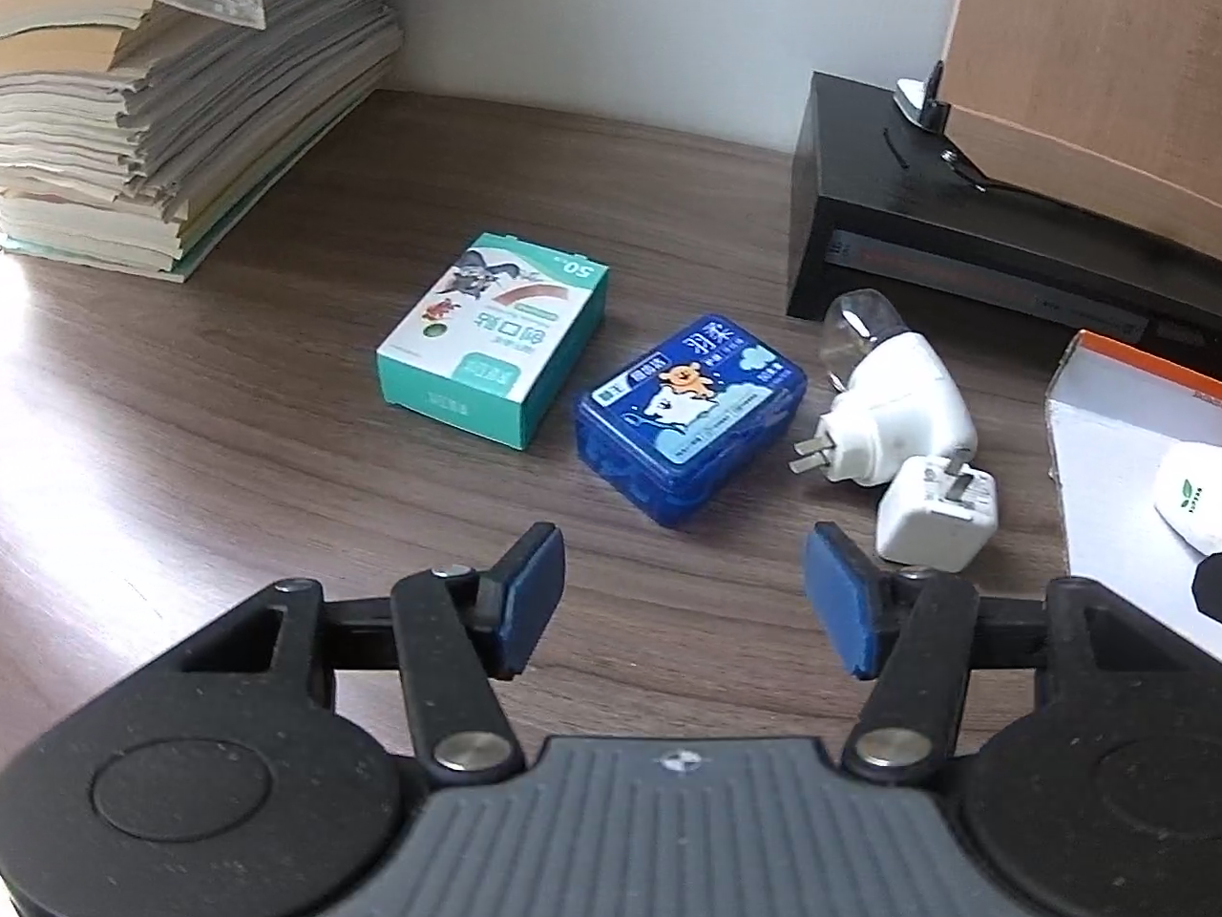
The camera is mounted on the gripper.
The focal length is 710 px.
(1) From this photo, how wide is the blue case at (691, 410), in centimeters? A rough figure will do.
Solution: Best guess: 6 cm.
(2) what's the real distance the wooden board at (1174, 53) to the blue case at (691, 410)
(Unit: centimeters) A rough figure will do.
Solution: Somewhere around 36 cm.
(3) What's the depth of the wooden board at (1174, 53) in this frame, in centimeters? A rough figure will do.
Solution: The camera is 32 cm from the wooden board at (1174, 53).
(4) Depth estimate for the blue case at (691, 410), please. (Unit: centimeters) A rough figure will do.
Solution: Roughly 28 cm from the viewpoint.
